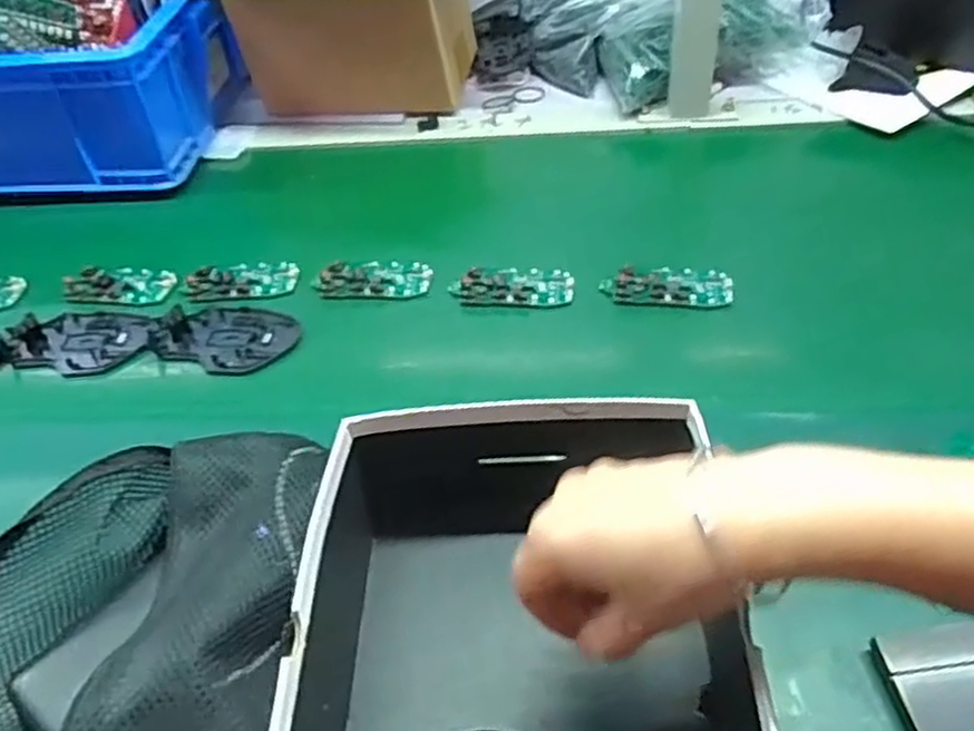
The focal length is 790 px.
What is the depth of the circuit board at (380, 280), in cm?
65.8
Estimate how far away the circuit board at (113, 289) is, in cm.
68.2
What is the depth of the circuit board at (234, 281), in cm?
67.4
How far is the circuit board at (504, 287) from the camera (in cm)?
63.6
